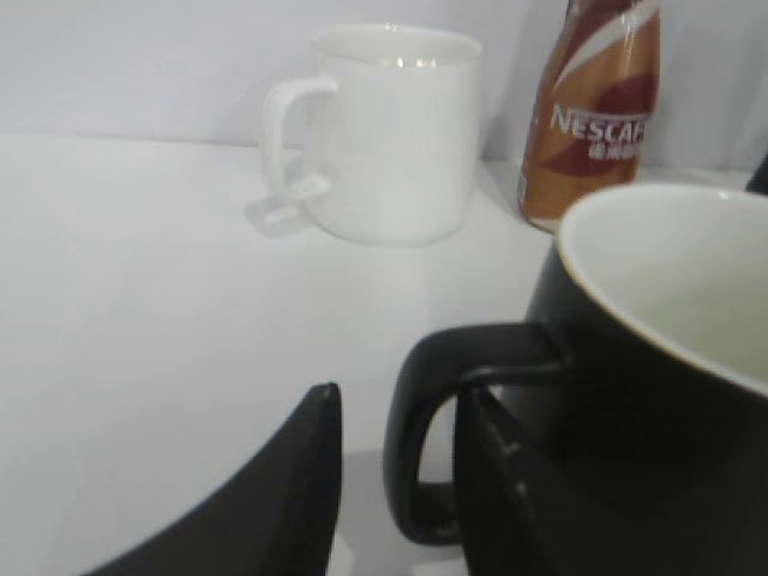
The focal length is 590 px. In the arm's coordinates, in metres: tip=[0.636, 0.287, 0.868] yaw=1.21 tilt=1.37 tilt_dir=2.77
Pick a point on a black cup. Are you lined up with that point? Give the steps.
Black cup: at (648, 361)
Where the gripper would land if lowered straight down: (397, 442)
Error right in the image ≈ 0.038 m
Error up in the image ≈ -0.007 m (measured parallel to the ground, though from here the point appears above the landing spot)
Image right, in the arm's axes = (cos(yaw), sin(yaw)) = (cos(1.21), sin(1.21)) = (0.353, 0.936)
Image up, in the arm's axes = (-sin(yaw), cos(yaw)) = (-0.936, 0.353)
Move = error right * image right + error up * image up = 0.038 * (0.353, 0.936) + (-0.007) * (-0.936, 0.353) = (0.020, 0.033) m
New position = tip + move = (0.636, 0.287) + (0.020, 0.033) = (0.656, 0.320) m
Length of the move = sqrt(0.020^2 + 0.033^2) = 0.039 m
Lined up (within 0.02 m)? 0.039 >= 0.02, so no
